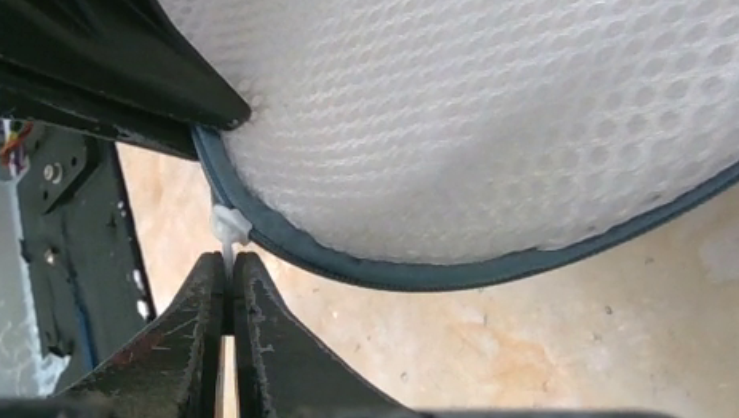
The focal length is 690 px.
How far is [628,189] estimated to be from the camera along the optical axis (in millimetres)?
108

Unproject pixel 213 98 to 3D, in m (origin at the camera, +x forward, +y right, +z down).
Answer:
(0.148, -0.034, -0.024)

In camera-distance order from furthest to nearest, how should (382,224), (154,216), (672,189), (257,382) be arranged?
(154,216) → (382,224) → (672,189) → (257,382)

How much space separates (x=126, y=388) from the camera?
0.245ft

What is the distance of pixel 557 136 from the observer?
0.370 feet

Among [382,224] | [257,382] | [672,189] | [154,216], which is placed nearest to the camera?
[257,382]

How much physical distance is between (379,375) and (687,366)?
0.339 ft

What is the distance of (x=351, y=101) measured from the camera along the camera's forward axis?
0.437ft

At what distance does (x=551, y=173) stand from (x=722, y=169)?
0.073 ft

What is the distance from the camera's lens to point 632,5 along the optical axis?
0.354 feet

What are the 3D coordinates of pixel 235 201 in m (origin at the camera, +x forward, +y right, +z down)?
(0.143, -0.028, -0.001)

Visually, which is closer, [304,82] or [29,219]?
[304,82]

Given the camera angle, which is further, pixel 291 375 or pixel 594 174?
pixel 594 174

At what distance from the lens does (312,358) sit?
0.297 feet

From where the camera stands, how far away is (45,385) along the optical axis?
41.4cm

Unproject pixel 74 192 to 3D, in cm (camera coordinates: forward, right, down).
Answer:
(41.5, -18.7, -1.0)

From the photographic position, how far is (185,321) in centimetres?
10.0

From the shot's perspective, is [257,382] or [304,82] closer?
[257,382]

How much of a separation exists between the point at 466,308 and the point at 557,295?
32 millimetres

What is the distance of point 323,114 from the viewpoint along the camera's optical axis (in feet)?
0.450

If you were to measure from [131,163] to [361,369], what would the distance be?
0.637 feet

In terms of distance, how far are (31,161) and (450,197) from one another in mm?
419

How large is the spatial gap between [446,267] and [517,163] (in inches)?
0.86
